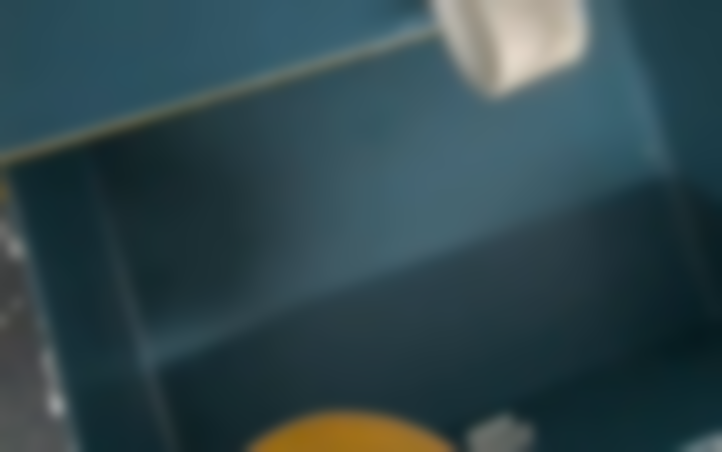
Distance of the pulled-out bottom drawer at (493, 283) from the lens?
Around 0.194 m

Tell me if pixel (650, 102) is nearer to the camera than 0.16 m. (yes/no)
No

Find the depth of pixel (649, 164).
Around 0.201 m

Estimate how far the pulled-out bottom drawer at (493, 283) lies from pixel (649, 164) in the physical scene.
Around 0.065 m

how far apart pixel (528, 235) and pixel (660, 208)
Around 0.046 m

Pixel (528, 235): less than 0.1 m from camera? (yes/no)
No

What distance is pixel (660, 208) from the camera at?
Around 0.201 m

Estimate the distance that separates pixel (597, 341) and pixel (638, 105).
Around 0.074 m

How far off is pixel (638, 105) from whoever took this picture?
Around 0.201 m

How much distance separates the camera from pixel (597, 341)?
Around 0.197 m

